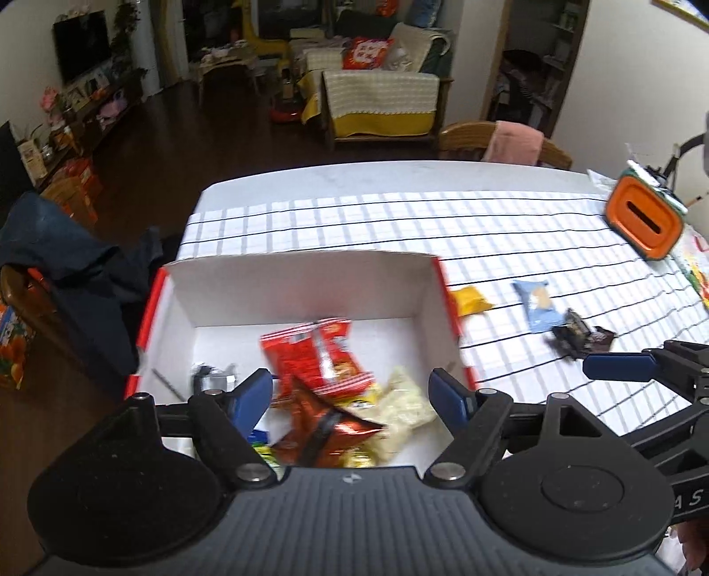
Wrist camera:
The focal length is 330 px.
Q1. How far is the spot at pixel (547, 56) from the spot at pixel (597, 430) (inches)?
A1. 144.3 in

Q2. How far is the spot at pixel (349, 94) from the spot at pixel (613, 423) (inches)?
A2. 76.6 in

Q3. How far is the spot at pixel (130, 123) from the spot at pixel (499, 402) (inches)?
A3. 151.7 in

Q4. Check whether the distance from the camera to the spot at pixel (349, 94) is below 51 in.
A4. no

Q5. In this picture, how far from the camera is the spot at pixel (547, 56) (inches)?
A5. 85.4 in

